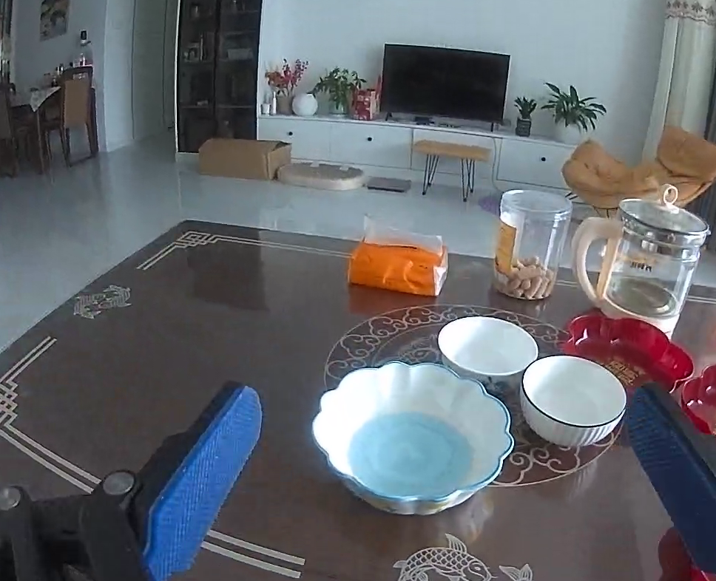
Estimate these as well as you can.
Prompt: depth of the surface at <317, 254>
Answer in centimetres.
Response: That's 82.6 cm.

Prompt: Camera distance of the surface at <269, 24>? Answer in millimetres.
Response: 2887 mm, roughly.

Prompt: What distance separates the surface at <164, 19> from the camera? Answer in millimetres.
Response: Depth: 3912 mm.

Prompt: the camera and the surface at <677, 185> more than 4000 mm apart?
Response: No

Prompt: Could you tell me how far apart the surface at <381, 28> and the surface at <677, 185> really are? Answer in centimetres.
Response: It's about 220.4 cm.

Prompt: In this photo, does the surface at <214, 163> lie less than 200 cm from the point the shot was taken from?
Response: No

